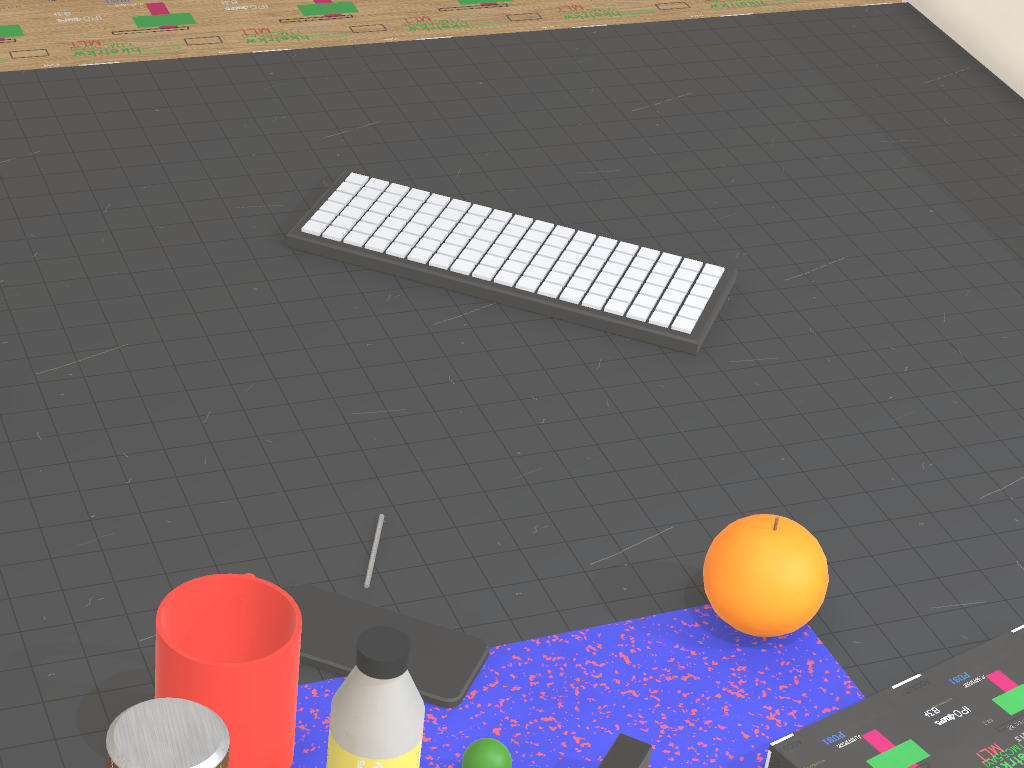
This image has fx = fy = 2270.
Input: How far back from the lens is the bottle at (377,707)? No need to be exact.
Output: 4 ft
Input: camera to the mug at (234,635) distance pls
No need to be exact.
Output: 5 ft
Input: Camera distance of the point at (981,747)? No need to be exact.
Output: 5 ft
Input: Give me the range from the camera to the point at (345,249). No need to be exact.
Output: 6 ft
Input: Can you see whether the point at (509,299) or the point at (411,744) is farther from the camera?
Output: the point at (509,299)
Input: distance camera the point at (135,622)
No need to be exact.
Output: 5 ft
